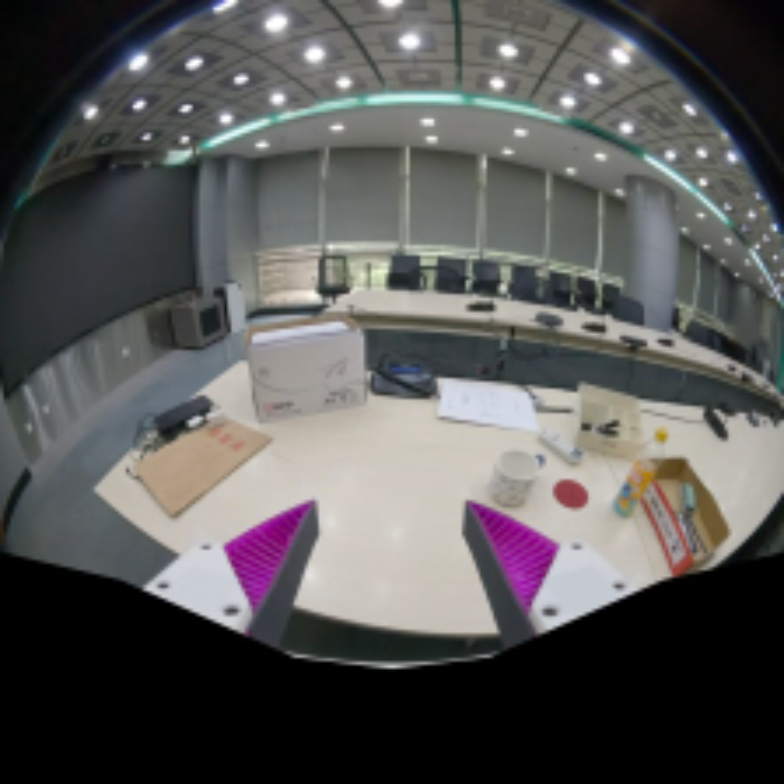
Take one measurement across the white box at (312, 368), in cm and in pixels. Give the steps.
Actual span ~ 30.2 cm
Opposite edges: (250, 376), (361, 362)
Span in the image = sqrt((361 - 250)**2 + (376 - 362)**2) = 112 px
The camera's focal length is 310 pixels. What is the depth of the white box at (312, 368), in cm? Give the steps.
Distance from the camera = focal length * actual span / span in the image = 310 * 30.2 / 112 = 83.6 cm
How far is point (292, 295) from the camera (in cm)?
528.9
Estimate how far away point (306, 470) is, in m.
0.644
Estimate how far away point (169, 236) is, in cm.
284.2
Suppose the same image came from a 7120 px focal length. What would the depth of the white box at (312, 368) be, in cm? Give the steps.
Distance from the camera = focal length * actual span / span in the image = 7120 * 30.2 / 112 = 1919.9 cm
